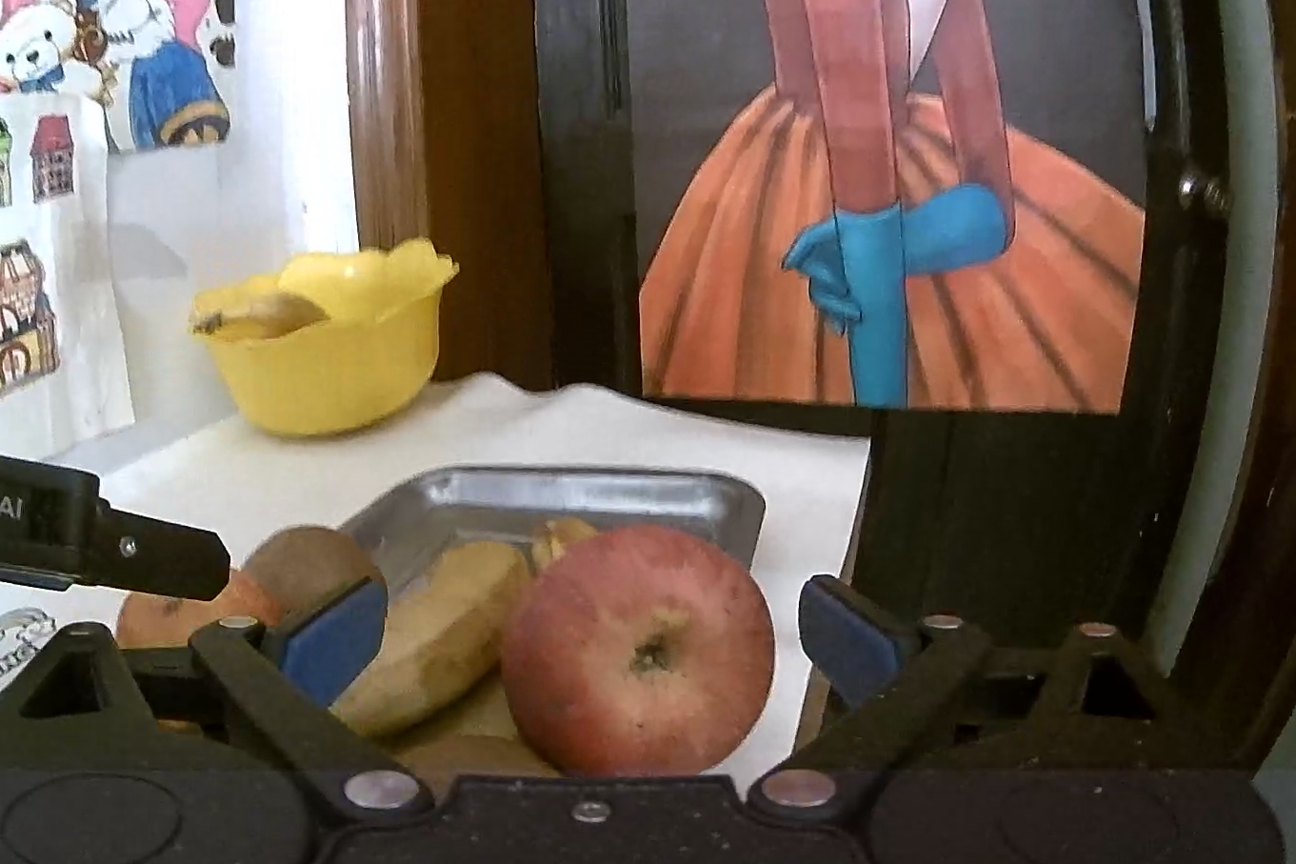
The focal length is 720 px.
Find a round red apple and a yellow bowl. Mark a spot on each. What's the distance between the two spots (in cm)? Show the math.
Round red apple: at (639, 648), depth: about 16.4 cm
Yellow bowl: at (332, 377), depth: about 46.4 cm
Gap across the image: about 20.3 cm
Depth gap = 46.4 - 16.4 = 30.0 cm
Straight-line distance = sqrt(gap across the image^2 + depth gap^2) = sqrt(20.3^2 + 30.0^2) = 36.2 cm
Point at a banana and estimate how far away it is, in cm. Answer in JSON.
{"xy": [443, 635], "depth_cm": 19.6}
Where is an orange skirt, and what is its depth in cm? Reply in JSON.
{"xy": [1025, 330], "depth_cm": 70.4}
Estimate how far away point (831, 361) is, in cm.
77.4
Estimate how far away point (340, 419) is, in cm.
49.0
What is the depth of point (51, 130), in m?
0.374
